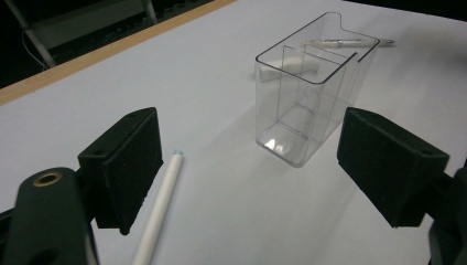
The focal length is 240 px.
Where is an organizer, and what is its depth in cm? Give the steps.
Position in the image: (312, 71)
Endpoints: (262, 145), (341, 25)
Apparent size = sqrt((341 - 262)**2 + (145 - 25)**2) = 144 px
Real size ~ 15.5 cm
Distance = focal length * real size / apparent size = 240 * 15.5 / 144 = 25.8 cm
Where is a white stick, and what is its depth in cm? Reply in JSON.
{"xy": [144, 251], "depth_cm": 19.0}
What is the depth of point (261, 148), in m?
0.26
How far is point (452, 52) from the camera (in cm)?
36.9
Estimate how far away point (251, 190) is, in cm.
22.7
